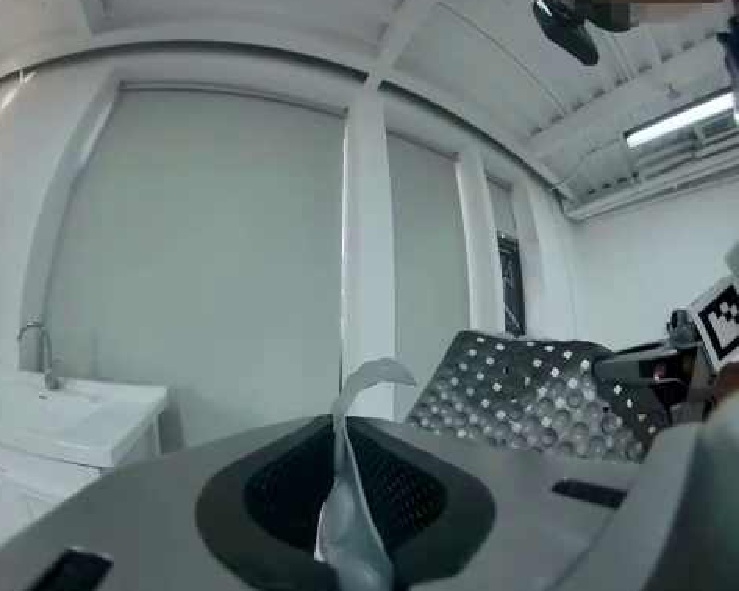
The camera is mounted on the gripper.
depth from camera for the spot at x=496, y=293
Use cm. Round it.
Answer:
160 centimeters
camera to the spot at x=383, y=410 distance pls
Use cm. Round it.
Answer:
112 centimeters
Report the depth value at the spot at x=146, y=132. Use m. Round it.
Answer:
0.84 meters
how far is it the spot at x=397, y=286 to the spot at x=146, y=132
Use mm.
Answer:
1790 millimeters
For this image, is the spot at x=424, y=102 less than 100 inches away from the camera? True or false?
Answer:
true
